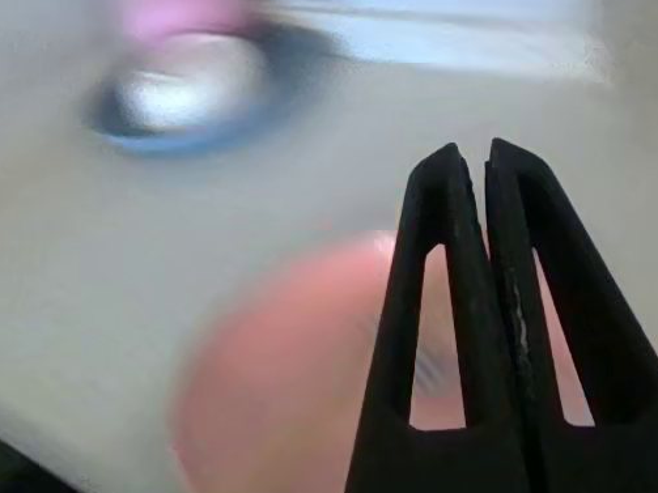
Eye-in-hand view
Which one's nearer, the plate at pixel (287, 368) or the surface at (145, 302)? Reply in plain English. In the depth comparison of the plate at pixel (287, 368) and the surface at (145, 302), the closer one is the plate at pixel (287, 368).
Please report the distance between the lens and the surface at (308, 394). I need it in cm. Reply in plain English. The surface at (308, 394) has a depth from the camera of 41.1 centimeters.
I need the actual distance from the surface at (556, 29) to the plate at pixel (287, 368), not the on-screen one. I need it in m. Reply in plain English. The distance separating the surface at (556, 29) and the plate at pixel (287, 368) is roughly 0.354 meters.
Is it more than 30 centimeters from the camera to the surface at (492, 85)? yep
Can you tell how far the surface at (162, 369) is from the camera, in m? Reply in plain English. Along the camera's viewing axis, the surface at (162, 369) is 0.463 meters out.
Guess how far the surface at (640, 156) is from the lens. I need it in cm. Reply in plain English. The surface at (640, 156) is at a depth of 50.3 centimeters.
